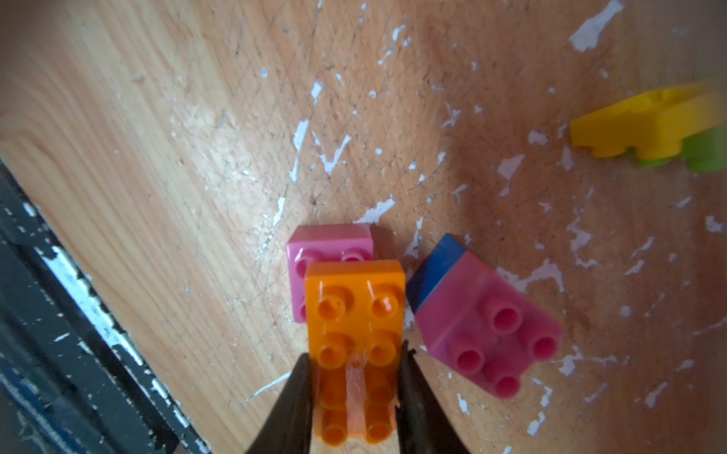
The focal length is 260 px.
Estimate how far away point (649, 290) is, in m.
0.121
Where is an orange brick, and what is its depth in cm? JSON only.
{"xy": [354, 292], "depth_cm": 7.9}
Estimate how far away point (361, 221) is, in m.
0.109
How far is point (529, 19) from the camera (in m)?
0.092
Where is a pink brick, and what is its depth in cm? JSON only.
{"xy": [483, 328], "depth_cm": 7.6}
